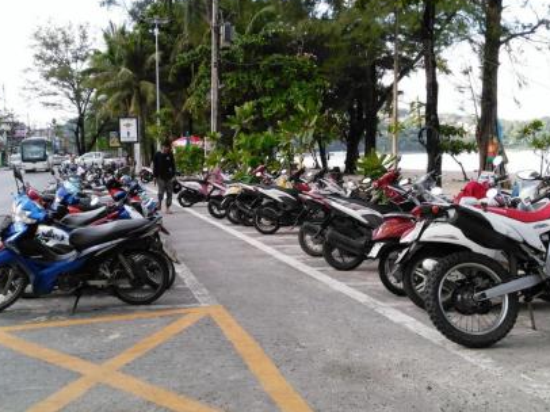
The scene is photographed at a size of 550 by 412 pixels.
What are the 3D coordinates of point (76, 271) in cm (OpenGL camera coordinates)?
(-180, -60, -597)

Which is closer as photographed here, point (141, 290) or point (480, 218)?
point (480, 218)

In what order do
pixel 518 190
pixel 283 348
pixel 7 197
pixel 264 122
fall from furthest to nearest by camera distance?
pixel 264 122 > pixel 7 197 > pixel 518 190 > pixel 283 348

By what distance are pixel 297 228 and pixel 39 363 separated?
8.14 metres

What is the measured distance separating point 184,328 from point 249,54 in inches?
1021

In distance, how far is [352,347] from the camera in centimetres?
490

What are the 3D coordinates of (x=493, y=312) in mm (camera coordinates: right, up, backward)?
(1792, -868, -5486)

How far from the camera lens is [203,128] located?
131 ft

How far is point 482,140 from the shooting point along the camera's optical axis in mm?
19386

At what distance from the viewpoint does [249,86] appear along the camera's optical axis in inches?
1188

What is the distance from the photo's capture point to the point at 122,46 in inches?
1615

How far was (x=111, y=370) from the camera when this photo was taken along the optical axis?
443 cm

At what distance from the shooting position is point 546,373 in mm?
4328

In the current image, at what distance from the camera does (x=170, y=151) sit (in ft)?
50.7

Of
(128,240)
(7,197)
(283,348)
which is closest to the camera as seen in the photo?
(283,348)

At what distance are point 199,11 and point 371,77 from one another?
28.9 ft

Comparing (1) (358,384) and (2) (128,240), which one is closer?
(1) (358,384)

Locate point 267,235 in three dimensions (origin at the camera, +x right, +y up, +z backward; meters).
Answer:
(-0.13, -0.50, -11.47)

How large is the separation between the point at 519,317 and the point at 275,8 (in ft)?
81.8

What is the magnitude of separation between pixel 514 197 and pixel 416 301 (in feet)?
5.91

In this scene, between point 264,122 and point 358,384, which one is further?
point 264,122

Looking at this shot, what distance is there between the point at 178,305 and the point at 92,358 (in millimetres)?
1578

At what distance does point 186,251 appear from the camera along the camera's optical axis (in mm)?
9534
